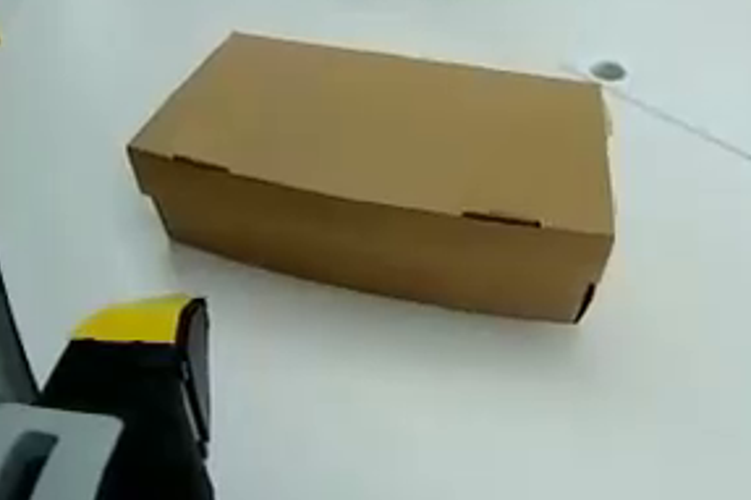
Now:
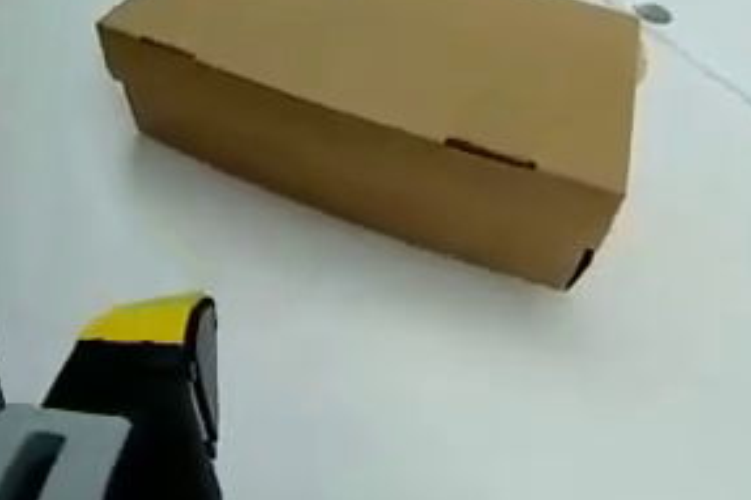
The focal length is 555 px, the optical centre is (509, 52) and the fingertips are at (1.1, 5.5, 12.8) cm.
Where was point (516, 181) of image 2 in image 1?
[518, 237]
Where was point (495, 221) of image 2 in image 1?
[499, 272]
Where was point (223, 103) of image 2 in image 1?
[248, 206]
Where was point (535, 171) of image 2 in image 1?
[539, 228]
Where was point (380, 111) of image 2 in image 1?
[394, 196]
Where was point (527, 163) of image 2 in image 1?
[533, 223]
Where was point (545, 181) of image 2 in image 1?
[547, 235]
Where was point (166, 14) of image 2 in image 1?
[185, 133]
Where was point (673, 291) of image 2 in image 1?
[666, 312]
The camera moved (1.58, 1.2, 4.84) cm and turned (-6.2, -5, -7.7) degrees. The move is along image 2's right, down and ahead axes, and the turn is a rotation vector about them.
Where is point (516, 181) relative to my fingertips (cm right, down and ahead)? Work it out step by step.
In image 1: (518, 237)
Lens distortion: small
Without the rotation = (518, 237) rotated by (6.2, 5, 7.7) degrees = (545, 176)
Disparity in x = 545 - 516 = 29 px
Pixels from centre = 545 - 509 = 36 px
Depth = (focal length * move right - pixels from centre * move ahead) / disparity = (555 * 1.58 - 36 * 4.84) / 29 = (876.9 - 174.24) / 29 = 702.66 / 29 = 24.2 cm
Right of the camera = (x - centre x) * depth / focal length = (516 - 509) * 24.2 / 555 = 0.3 cm
Down from the camera = (y - centre y) * depth / focal length = (181 - 52) * 24.2 / 555 = 5.6 cm
From the fingertips = (right, down, depth) - fingertips = (0.3, 5.6, 24.2) - (1.1, 5.5, 12.8) = (-0.8, 0.1, 11.4) cm
Between the fingers? no
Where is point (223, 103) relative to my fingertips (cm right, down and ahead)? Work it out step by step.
In image 1: (248, 206)
Lens distortion: noticeable, but triangulation still works here
Without the rotation = (248, 206) rotated by (6.2, 5, 7.7) degrees = (296, 108)
Disparity in x = 296 - 223 = 73 px
Pixels from centre = 296 - 509 = -213 px
Depth = (focal length * move right - pixels from centre * move ahead) / disparity = (555 * 1.58 - (-213) * 4.84) / 73 = (876.9 - (-1030.92)) / 73 = 1907.82 / 73 = 26.1 cm
Right of the camera ≈ -14.8 cm
Down from the camera ≈ 2.6 cm
From the fingertips = (right, down, depth) - fingertips = (-14.8, 2.6, 26.1) - (1.1, 5.5, 12.8) = (-15.9, -2.9, 13.3) cm
Between the fingers? no
